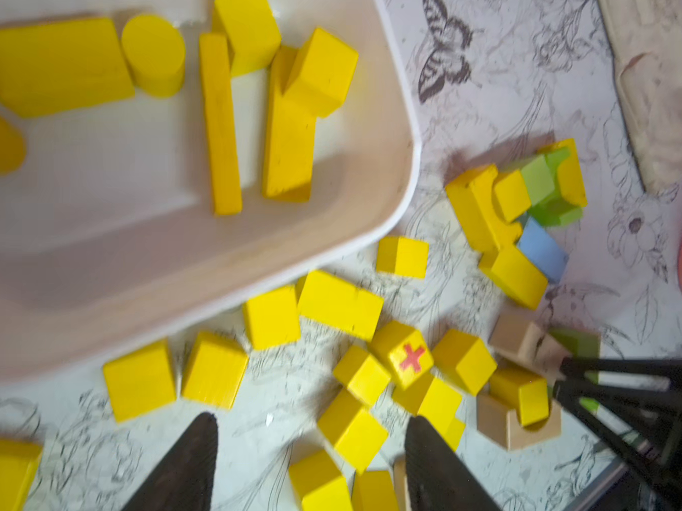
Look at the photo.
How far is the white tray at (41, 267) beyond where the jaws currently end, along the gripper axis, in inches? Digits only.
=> 3.7
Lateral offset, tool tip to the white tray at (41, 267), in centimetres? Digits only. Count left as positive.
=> 14.4
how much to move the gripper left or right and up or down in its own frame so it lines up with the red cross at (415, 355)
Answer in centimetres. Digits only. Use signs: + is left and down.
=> (-6.9, 7.9)
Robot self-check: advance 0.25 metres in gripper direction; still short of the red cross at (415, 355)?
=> no
